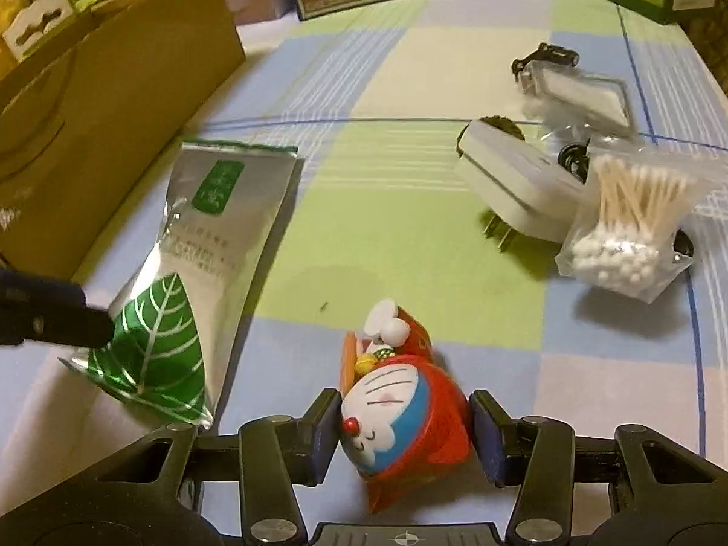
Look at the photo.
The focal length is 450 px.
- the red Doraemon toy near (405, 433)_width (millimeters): 32
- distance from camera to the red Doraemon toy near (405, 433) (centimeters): 11
